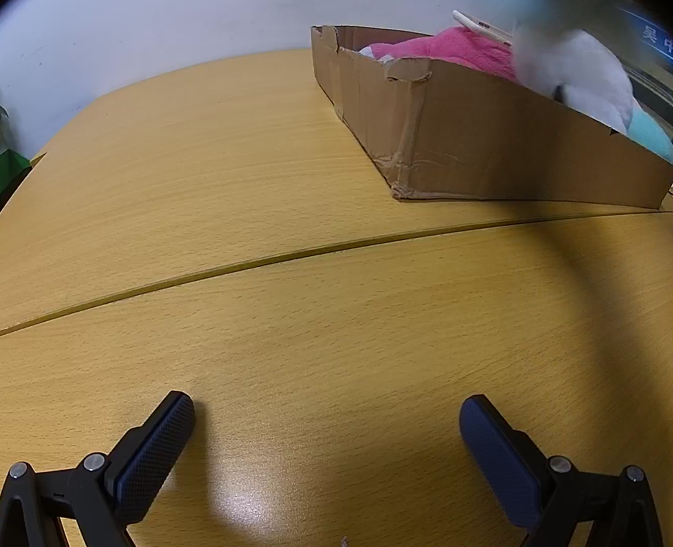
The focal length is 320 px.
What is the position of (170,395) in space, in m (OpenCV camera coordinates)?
(-0.059, 0.043, 0.096)

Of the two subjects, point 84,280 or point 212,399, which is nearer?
point 212,399

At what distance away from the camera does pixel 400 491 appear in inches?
3.58

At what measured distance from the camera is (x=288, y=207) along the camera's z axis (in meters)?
0.187

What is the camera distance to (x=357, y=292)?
0.488 ft

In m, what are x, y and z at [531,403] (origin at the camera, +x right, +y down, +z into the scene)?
(0.089, 0.056, 0.113)

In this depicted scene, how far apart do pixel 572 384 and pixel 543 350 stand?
0.025 meters

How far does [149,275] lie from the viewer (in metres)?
0.150

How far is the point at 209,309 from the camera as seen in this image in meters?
0.139

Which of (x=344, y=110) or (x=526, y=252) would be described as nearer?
(x=526, y=252)

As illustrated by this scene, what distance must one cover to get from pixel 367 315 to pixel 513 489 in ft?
0.313

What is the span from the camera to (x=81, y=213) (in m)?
0.193

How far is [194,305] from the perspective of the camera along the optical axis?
5.53 inches

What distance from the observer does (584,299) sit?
15.5cm

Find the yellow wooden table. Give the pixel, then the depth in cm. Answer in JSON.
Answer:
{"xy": [272, 317], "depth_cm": 13.8}

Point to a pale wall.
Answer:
[159,14]

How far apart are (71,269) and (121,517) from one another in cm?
17.5

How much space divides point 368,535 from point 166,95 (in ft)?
1.936

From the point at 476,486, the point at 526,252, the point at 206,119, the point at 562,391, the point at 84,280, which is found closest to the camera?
the point at 476,486
